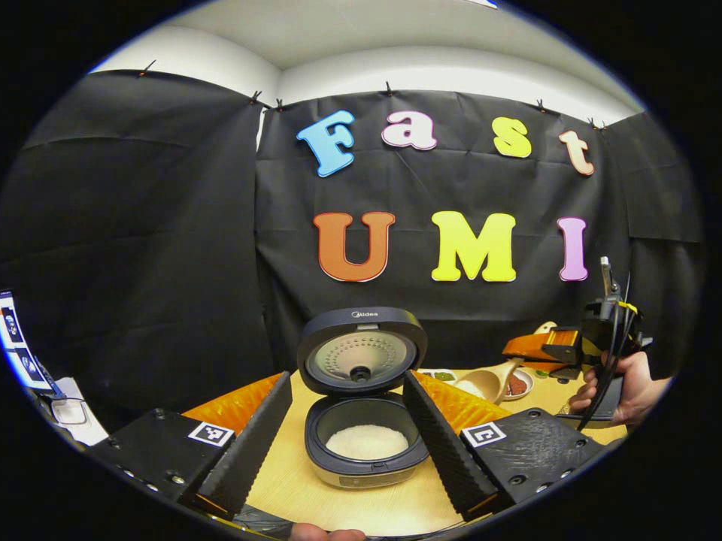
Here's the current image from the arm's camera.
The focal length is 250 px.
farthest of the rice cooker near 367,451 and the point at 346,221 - the point at 346,221
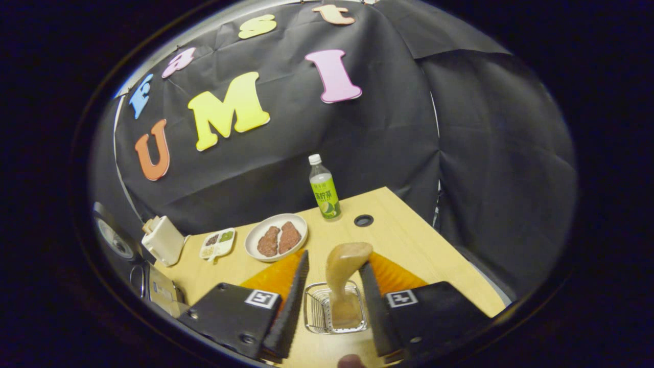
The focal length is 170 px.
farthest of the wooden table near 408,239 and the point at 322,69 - the point at 322,69
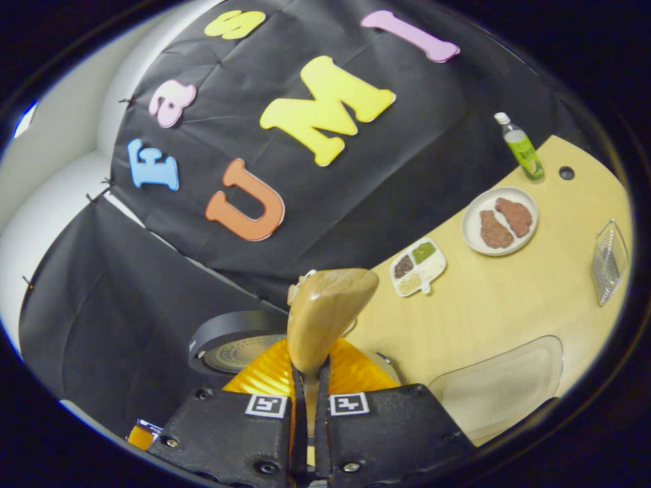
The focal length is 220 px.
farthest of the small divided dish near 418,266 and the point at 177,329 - the point at 177,329
